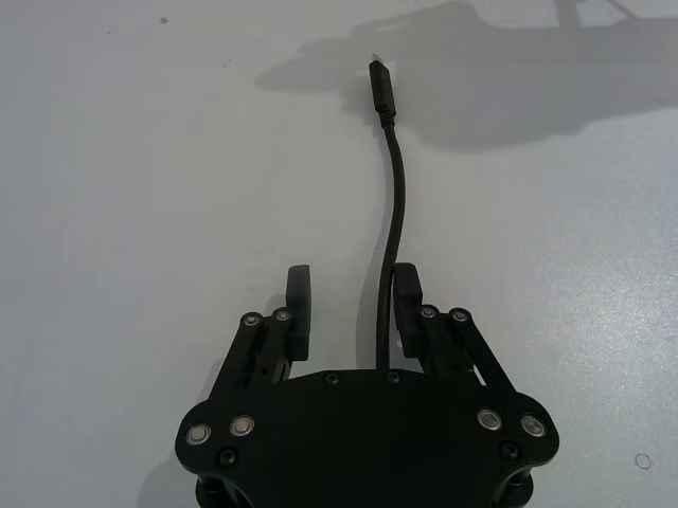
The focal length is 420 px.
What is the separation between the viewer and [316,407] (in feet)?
0.356

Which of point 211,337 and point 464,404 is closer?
point 464,404

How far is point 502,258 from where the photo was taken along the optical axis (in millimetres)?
189

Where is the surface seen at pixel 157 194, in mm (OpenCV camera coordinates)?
(-96, -33, 220)

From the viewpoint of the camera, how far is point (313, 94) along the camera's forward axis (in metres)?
0.235

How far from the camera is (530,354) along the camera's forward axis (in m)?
0.172

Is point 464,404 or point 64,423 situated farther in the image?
point 64,423

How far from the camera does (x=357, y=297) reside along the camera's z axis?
19.0cm

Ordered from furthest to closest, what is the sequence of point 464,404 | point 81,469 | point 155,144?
point 155,144, point 81,469, point 464,404

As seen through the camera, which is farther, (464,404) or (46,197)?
(46,197)

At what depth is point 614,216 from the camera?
0.194 meters

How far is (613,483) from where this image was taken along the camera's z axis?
15.3cm

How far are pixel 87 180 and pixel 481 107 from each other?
0.217 m

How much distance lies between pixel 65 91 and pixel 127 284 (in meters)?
0.135

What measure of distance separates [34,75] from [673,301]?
363 millimetres

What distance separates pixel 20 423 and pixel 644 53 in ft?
1.186

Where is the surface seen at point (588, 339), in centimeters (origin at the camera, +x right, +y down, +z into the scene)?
(10.5, 3.5, 17.3)

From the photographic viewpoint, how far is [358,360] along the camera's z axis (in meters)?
0.179

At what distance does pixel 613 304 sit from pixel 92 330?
0.237 m

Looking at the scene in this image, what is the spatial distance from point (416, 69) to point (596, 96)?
97 millimetres

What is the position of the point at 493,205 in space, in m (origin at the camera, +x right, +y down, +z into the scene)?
(0.075, -0.024, 0.200)

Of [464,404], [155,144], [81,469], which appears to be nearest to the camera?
[464,404]

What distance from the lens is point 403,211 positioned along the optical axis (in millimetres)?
197
